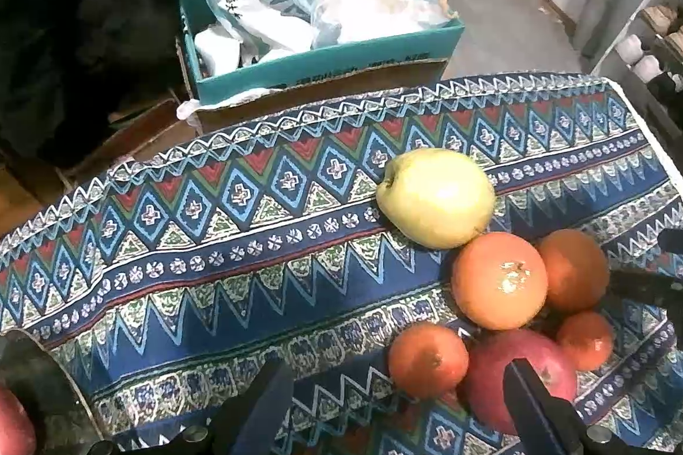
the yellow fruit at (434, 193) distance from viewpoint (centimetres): 21.3
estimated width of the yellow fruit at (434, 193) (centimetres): 7.7
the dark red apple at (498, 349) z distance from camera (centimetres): 20.1
